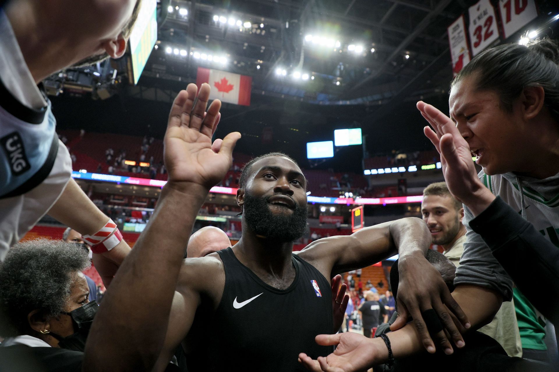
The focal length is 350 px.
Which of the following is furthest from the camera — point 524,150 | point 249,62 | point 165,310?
point 249,62

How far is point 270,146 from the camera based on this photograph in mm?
27734

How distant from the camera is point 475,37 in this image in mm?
7727

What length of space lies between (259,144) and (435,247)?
1500 cm

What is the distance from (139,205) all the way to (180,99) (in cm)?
2500

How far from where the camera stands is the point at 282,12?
14.5 meters

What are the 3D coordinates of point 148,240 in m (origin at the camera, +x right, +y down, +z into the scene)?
(-0.41, 0.17, 1.08)

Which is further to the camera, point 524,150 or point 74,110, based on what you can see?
point 74,110

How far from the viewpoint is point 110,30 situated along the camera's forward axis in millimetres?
974

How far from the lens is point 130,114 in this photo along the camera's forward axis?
26453mm

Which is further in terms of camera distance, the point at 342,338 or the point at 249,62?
the point at 249,62

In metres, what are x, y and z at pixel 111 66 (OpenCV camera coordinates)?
(-5.42, -3.85, 11.19)

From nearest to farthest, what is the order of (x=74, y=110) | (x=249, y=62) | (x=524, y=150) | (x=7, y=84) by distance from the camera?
(x=7, y=84) → (x=524, y=150) → (x=249, y=62) → (x=74, y=110)

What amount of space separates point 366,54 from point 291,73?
4.01 meters

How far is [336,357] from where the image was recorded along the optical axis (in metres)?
1.40

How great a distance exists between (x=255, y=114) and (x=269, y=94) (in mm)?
3615

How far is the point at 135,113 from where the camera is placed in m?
26.5

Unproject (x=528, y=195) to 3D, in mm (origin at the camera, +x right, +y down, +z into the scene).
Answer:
(1156, 45, 1612)

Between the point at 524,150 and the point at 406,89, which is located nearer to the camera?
the point at 524,150

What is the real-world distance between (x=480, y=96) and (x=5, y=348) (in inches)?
84.3

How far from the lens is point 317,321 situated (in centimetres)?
198

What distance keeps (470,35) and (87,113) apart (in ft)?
85.0

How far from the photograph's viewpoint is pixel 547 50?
5.48 ft
